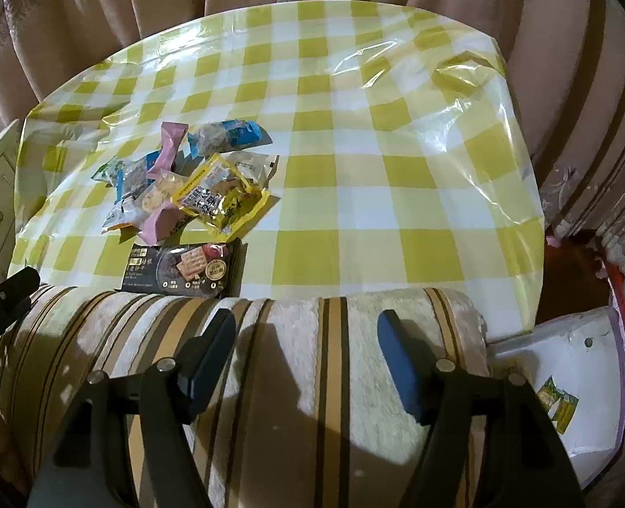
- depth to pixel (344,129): 312mm
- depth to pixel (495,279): 195mm
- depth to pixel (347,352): 115mm
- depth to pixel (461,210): 234mm
